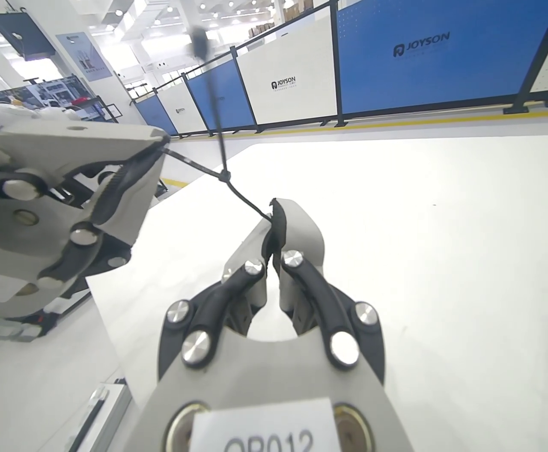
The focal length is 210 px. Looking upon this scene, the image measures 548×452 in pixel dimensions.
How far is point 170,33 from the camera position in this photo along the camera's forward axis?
4.419m

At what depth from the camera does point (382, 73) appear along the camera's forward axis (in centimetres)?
182.6

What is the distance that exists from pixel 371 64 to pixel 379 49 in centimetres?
11.8

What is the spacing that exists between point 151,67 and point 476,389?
6.428 meters

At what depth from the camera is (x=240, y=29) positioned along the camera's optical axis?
4597mm

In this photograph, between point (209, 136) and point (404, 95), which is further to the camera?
point (209, 136)

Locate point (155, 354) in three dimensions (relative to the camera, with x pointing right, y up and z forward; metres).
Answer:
(-0.129, -0.146, 0.202)

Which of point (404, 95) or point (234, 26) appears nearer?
point (404, 95)

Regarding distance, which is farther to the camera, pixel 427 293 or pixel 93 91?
pixel 93 91

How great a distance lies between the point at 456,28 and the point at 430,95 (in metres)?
0.453

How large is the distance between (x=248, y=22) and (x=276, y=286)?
6376 mm

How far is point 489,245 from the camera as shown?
20.0 centimetres

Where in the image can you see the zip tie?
(225, 176)

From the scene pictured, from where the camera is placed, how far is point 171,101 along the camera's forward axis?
140.52 inches

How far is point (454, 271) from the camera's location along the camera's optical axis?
0.190 metres

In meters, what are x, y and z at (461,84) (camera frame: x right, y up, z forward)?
(1.543, 1.107, 1.606)

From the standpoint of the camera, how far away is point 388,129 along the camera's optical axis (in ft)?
6.015

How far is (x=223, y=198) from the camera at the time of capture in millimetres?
427
